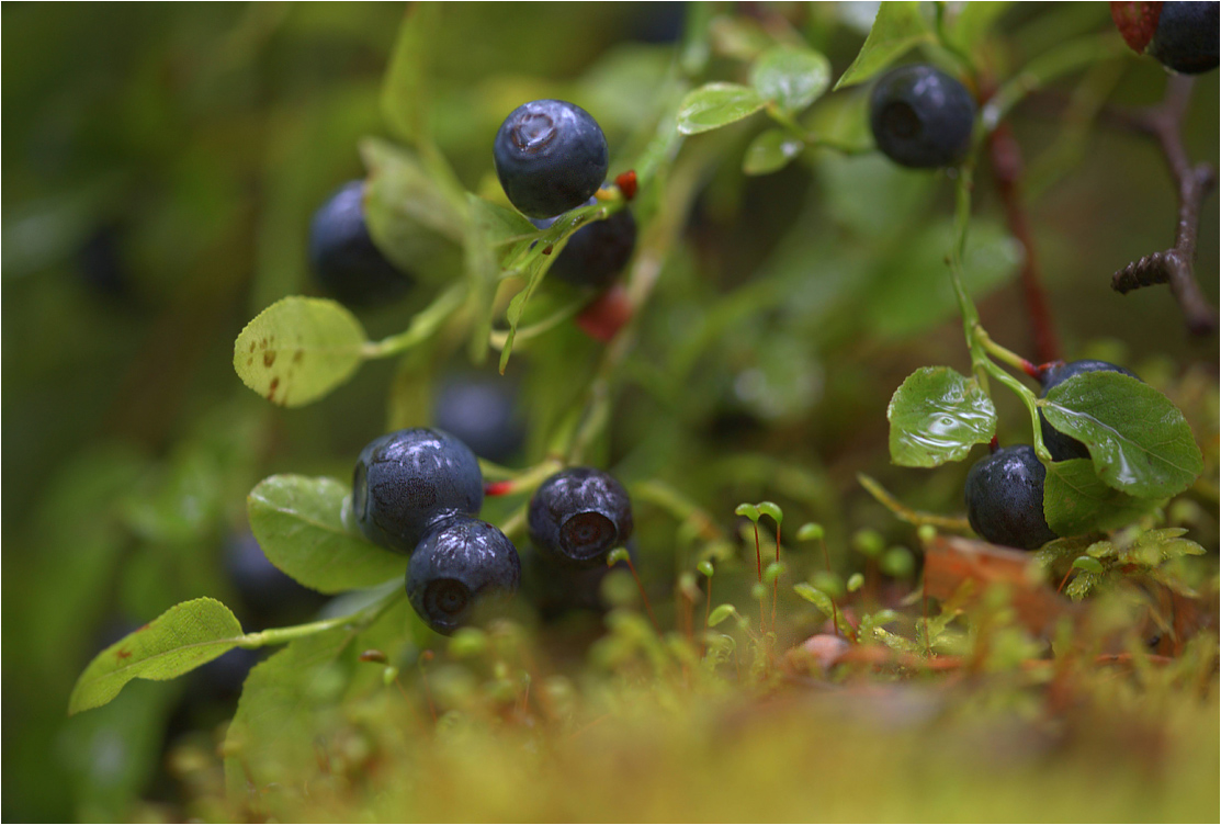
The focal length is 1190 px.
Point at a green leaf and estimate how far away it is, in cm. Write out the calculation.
Location: (158, 651)
Edge pixels: (68, 698), (233, 614)
Size in pixels = sqrt((233 - 68)^2 + (698 - 614)^2) = 185 px
Physical size: about 1.2 cm
Depth = focal length * physical size / size in pixels = 1190 * 1.2 / 185 = 7.7 cm
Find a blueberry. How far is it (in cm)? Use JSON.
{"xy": [413, 486], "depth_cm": 7.6}
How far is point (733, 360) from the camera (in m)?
0.117
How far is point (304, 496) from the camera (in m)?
0.082
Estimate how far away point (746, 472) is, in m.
0.108
